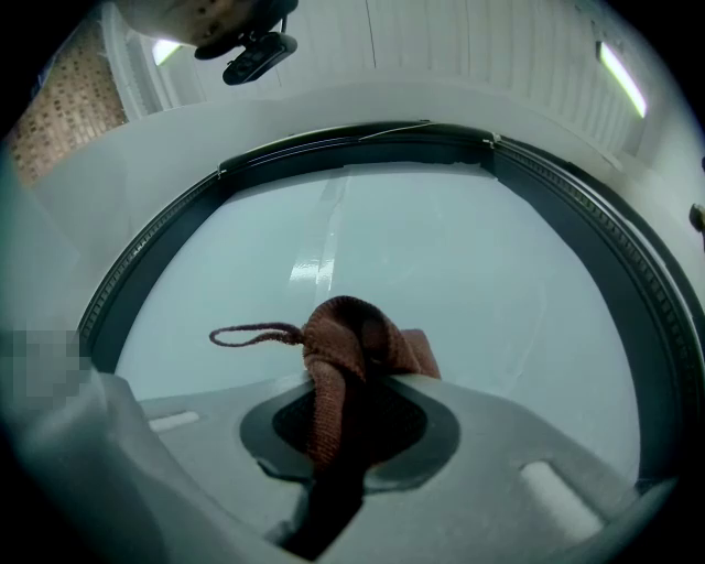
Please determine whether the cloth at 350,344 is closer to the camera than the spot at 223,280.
yes

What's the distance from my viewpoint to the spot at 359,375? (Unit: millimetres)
It's 81 mm away.

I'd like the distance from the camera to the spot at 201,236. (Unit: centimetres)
The depth is 31 cm.

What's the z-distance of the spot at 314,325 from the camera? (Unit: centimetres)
It's 9 cm away.

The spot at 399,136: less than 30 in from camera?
yes

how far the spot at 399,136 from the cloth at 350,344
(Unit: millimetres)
roughly 488 mm

